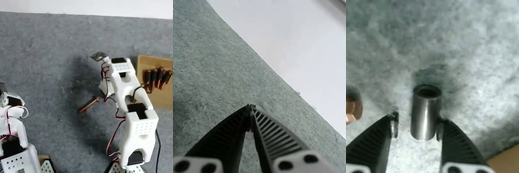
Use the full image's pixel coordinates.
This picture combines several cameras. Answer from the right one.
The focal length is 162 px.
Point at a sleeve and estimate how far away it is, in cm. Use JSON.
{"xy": [426, 112], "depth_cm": 9.4}
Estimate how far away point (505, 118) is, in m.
0.112
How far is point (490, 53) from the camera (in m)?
0.092
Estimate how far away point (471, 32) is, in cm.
8.7
